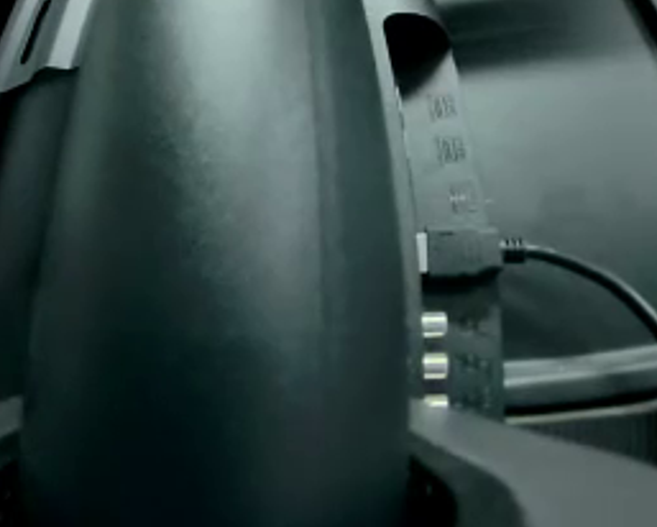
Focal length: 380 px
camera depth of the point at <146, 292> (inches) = 2.5
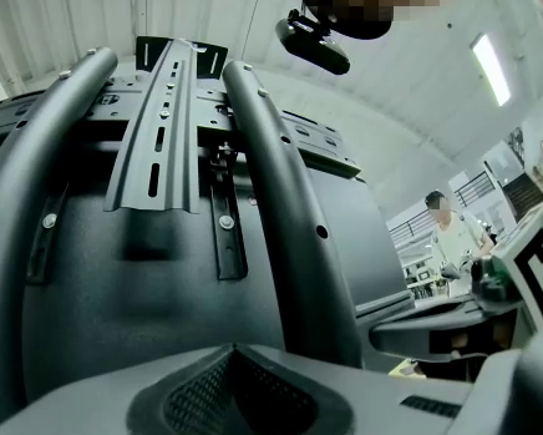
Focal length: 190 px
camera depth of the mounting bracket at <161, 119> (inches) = 7.2
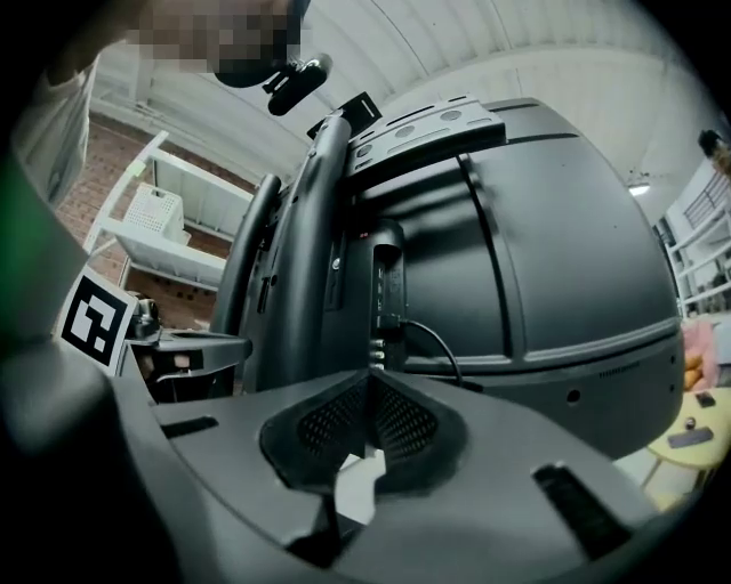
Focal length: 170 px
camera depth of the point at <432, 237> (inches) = 8.7
